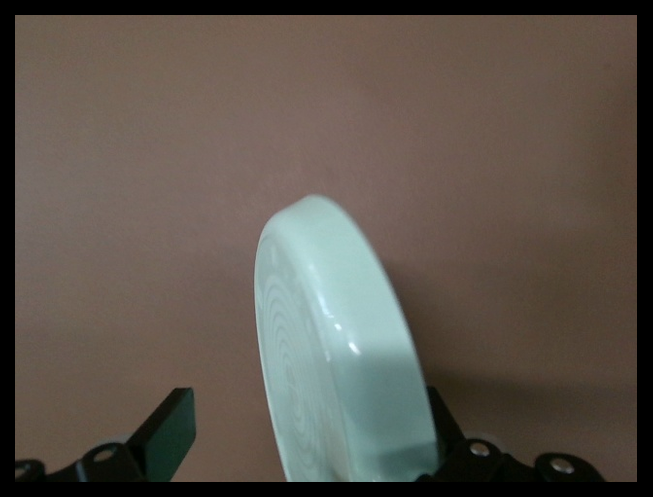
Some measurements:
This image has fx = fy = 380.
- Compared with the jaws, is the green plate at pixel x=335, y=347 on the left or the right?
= right
